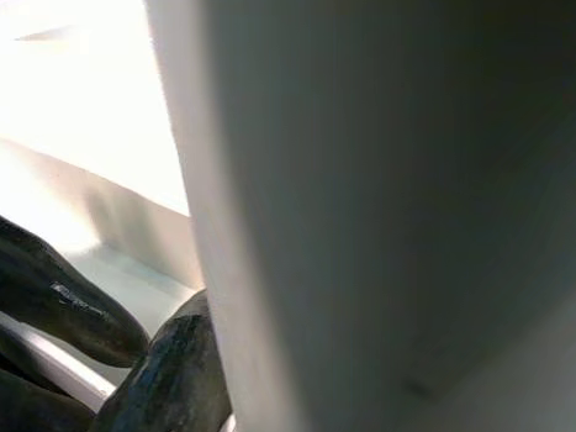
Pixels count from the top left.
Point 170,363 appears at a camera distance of 67 mm.
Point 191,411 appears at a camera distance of 63 mm.
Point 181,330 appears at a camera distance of 74 mm.
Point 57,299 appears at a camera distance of 120 mm.
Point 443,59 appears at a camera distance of 44 mm.
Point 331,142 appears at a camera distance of 49 mm.
